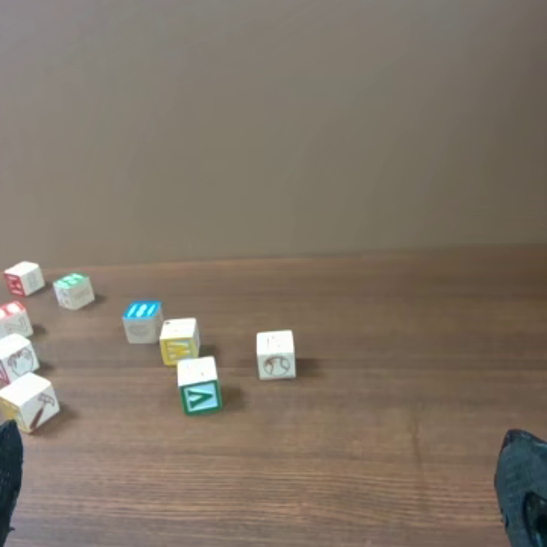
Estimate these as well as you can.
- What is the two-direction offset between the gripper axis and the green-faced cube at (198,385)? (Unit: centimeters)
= left: 4.8 / down: 15.9
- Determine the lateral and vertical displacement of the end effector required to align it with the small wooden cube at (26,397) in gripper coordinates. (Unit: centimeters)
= left: 17.7 / down: 16.7
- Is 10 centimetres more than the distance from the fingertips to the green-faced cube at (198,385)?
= No.
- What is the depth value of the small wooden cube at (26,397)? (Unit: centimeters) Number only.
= 36.8
